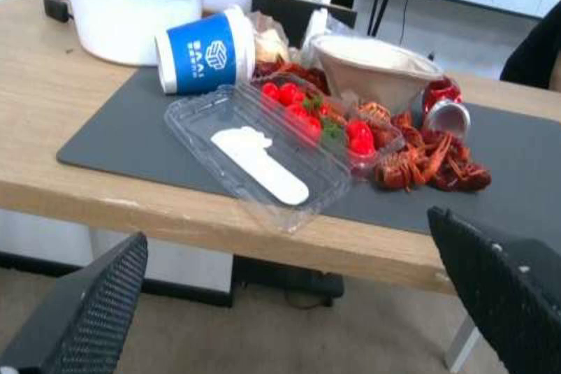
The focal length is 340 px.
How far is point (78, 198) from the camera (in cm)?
26.5
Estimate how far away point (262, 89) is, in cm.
43.8
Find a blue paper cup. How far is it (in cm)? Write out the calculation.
Location: (207, 53)
Endpoints: (158, 67), (254, 39)
Apparent span = sqrt((254 - 158)^2 + (67 - 39)^2) = 100 px
Actual span ≈ 12.4 cm
Depth = focal length * actual span / apparent span = 340 * 12.4 / 100 = 42.2 cm
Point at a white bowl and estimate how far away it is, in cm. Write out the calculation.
Location: (367, 69)
Endpoints: (319, 56), (423, 88)
Apparent span = sqrt((423 - 319)^2 + (88 - 56)^2) = 109 px
Actual span ≈ 14.3 cm
Depth = focal length * actual span / apparent span = 340 * 14.3 / 109 = 44.6 cm
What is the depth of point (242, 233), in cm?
27.1
